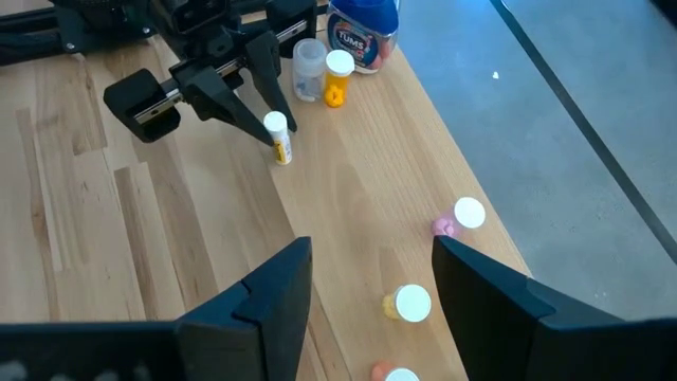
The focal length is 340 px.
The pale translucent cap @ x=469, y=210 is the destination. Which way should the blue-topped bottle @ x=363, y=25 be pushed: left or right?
Right
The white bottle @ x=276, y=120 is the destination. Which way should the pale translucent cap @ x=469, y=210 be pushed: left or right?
Left
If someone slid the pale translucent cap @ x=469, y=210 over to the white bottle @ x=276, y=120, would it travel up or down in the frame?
Up
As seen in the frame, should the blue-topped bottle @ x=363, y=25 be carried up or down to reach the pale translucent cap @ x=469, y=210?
Down
